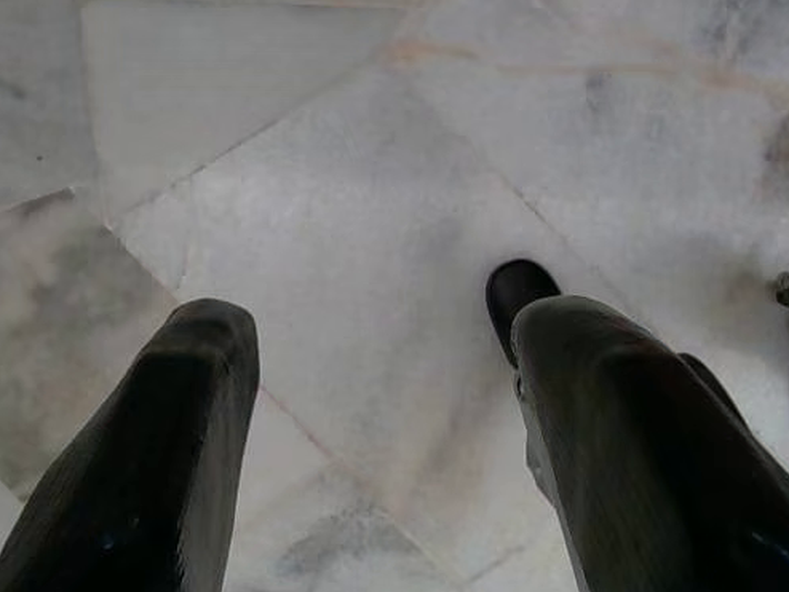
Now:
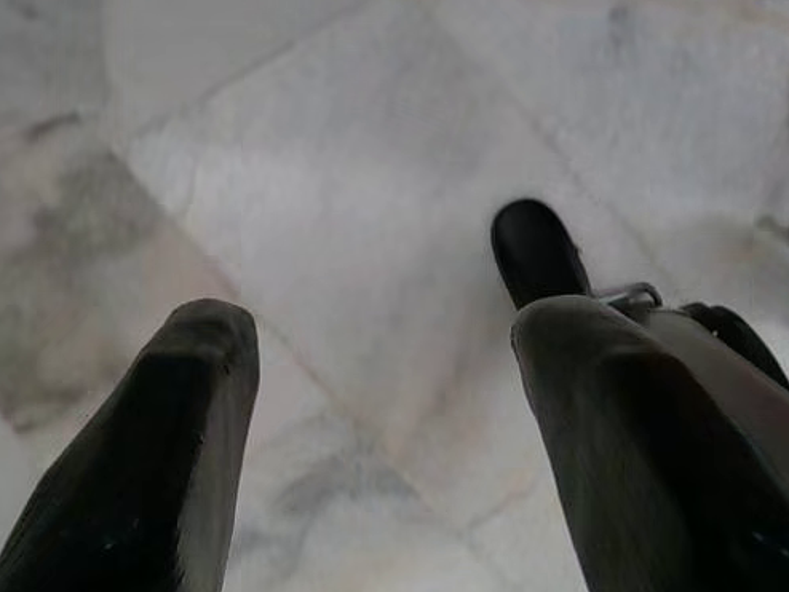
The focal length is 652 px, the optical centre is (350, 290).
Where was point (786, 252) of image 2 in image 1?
[767, 308]
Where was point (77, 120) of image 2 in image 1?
[69, 197]
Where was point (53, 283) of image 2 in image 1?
[52, 356]
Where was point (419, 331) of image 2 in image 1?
[413, 393]
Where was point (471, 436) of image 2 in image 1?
[469, 493]
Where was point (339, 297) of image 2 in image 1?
[334, 363]
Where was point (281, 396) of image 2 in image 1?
[282, 460]
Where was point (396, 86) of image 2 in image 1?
[382, 157]
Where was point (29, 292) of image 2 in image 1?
[29, 366]
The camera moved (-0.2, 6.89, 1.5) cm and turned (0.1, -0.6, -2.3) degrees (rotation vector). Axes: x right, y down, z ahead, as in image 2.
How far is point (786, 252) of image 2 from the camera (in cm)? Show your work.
Match in image 1: (767, 308)
Lens distortion: small
Corrected for the turn = (767, 308) rotated by (-0.1, 0.6, 2.3) degrees = (776, 326)
Shift in y = 326 - 252 = 74 px
Pixels from centre = 326 - 290 = 36 px
Depth = (focal length * move down - pixels from centre * move ahead) / shift = (652 * 6.89 - 36 * 1.5) / 74 = (4492.28 - 54) / 74 = 4438.28 / 74 = 60.0 cm
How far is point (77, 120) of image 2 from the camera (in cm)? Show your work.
Match in image 1: (69, 197)
Lens distortion: small
Corrected for the turn = (69, 197) rotated by (-0.1, 0.6, 2.3) degrees = (81, 188)
Shift in y = 188 - 120 = 68 px
Pixels from centre = 188 - 290 = -102 px
Depth = (focal length * move down - pixels from centre * move ahead) / shift = (652 * 6.89 - (-102) * 1.5) / 68 = (4492.28 - (-153)) / 68 = 4645.28 / 68 = 68.3 cm
